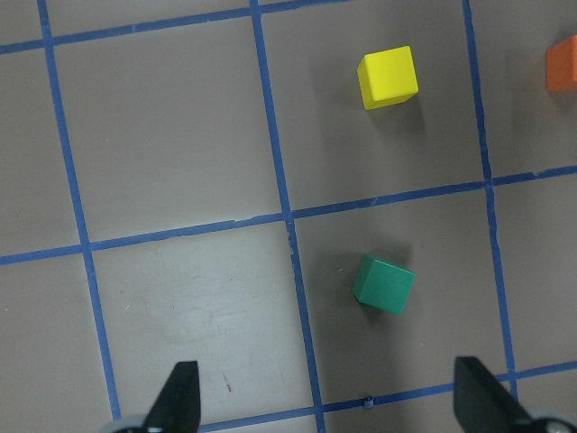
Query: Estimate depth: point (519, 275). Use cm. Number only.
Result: 50.3
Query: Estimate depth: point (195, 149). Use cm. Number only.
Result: 48.3
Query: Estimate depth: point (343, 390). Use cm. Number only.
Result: 50.5
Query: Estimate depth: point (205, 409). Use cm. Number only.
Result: 50.1
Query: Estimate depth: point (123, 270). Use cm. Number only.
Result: 48.8
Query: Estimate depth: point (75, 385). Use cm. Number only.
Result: 49.5
